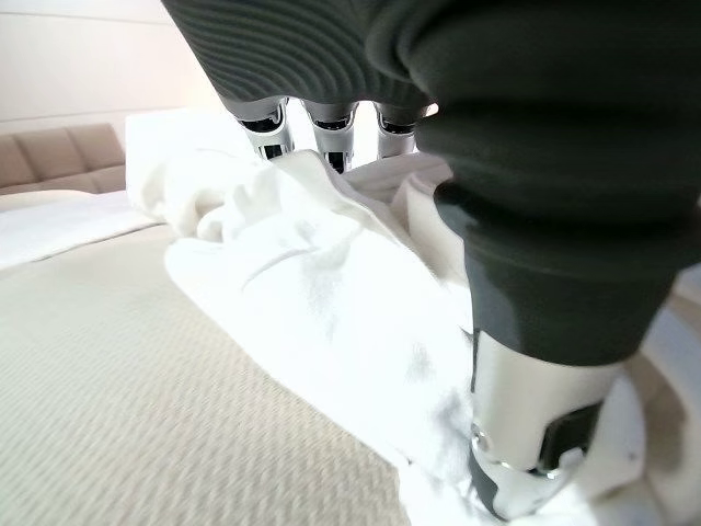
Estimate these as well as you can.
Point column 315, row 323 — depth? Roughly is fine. Looks like 10 cm.
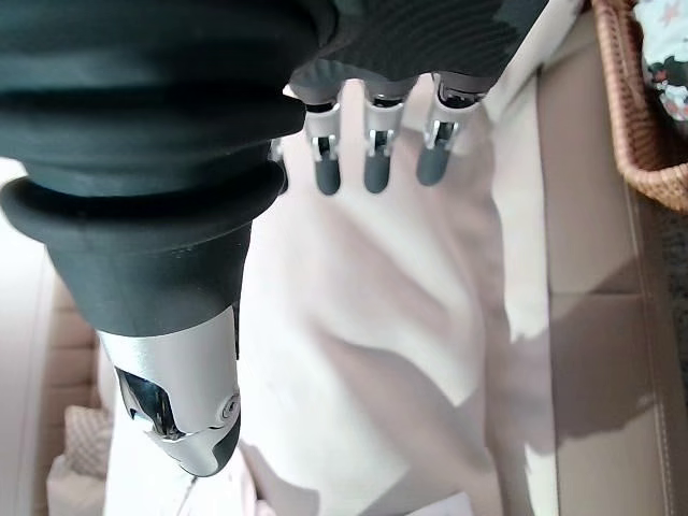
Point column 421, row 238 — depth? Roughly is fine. Looks like 30 cm.
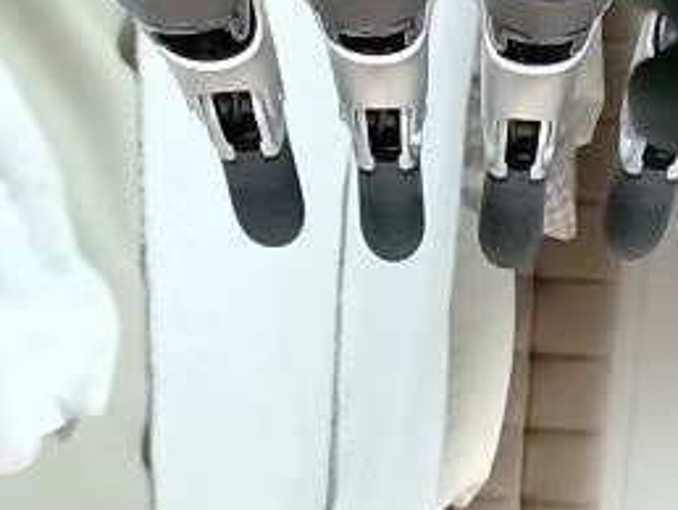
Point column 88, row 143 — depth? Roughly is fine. Looks like 46 cm.
